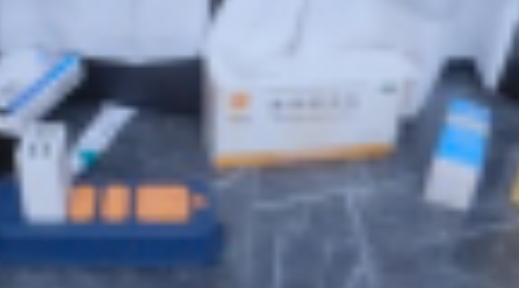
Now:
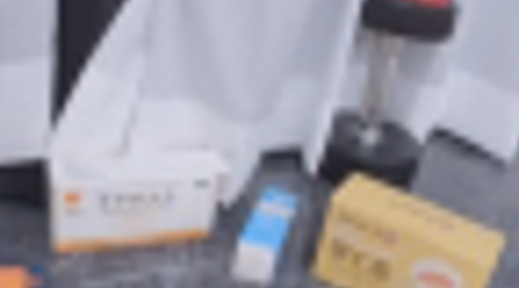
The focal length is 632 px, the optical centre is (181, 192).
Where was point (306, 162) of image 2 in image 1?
[483, 75]
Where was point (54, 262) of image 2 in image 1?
[215, 180]
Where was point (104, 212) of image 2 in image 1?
[276, 118]
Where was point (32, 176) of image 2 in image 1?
[186, 77]
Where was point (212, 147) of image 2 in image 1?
[396, 48]
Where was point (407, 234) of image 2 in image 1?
out of view
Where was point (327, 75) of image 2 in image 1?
out of view
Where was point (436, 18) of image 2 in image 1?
out of view
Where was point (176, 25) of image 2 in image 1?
out of view
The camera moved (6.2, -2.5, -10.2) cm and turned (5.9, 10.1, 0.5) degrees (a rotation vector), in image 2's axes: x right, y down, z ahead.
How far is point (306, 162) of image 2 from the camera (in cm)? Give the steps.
Same point in image 1: (483, 75)
Lens distortion: too large to triangulate
Depth ≈ 83.5 cm
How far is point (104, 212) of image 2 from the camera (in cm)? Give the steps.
Same point in image 1: (276, 118)
Lens distortion: small
Corrected for the turn = (276, 118) rotated by (-5.9, -10.1, -0.5) degrees = (163, 184)
Shift in x = 163 - 104 = 59 px
Pixels from centre = 163 - 181 = -18 px
Depth = (focal length * move right - pixels from centre * move ahead) / shift = (632 * 6.2 - (-18) * (-10.2)) / 59 = (3918.4 - 183.6) / 59 = 3734.8 / 59 = 63.3 cm
